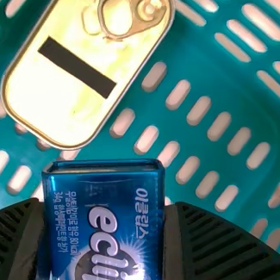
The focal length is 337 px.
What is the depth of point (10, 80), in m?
0.171
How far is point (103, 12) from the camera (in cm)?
17.0
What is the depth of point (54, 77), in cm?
17.3
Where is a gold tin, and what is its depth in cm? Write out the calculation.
Location: (88, 59)
Edge pixels: (40, 18), (133, 81)
Apparent span = √((133 − 40)² + (81 − 18)²) = 112 px
True span ≈ 5.6 cm
Depth = focal length × true span / apparent span = 337 × 5.6 / 112 = 16.8 cm
